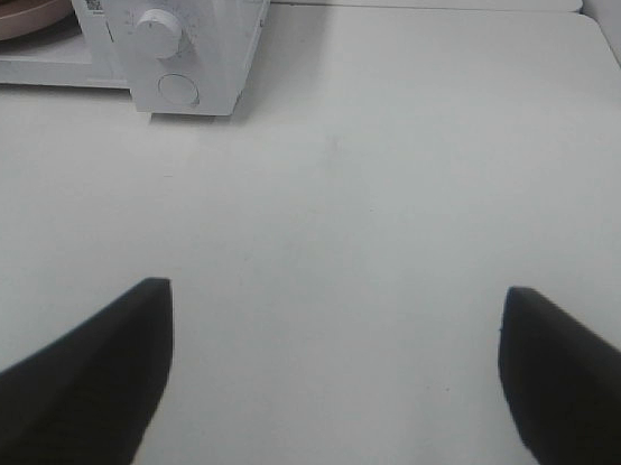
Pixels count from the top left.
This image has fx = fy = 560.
### Say the microwave at <153, 11> is blown rightward. Does it drift toward the middle or the edge of the image?
A. the middle B. the edge
A

### Should the camera swing right or left to bring the microwave at <153, 11> toward the centre of the view?
A. left B. right
A

